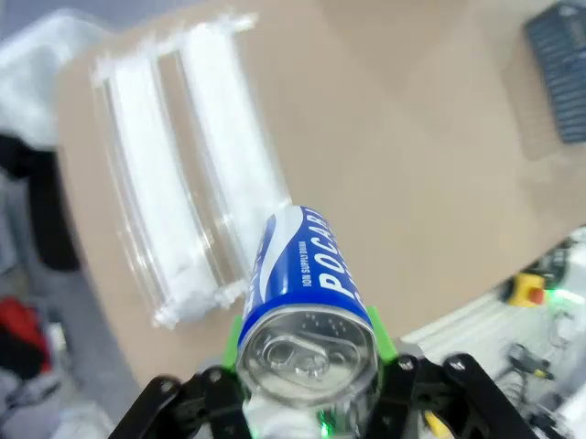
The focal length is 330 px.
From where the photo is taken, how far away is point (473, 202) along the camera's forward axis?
49.4 centimetres

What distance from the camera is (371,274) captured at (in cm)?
47.4

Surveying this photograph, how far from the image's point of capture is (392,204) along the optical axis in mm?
472

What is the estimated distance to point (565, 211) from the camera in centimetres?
53.5

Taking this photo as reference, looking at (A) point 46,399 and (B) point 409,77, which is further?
(A) point 46,399

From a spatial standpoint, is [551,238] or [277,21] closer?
[277,21]

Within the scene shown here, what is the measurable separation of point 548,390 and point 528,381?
0.133 metres

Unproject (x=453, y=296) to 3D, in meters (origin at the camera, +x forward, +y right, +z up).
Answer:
(0.500, 0.254, -0.100)

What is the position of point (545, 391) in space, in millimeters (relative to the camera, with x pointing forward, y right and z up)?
(729, 747, -473)

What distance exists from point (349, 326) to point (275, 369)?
3.0cm

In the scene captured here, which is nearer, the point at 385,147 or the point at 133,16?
the point at 385,147

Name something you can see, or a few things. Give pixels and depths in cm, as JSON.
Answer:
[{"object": "slim blue-and-white drink can", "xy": [307, 312], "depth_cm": 10.7}]

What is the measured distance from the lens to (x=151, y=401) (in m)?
0.089

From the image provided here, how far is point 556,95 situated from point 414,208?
1.361 ft

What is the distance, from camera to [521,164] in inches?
19.96

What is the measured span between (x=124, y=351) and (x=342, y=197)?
15.64 inches

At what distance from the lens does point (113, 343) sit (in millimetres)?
1283

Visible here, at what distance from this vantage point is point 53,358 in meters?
1.106
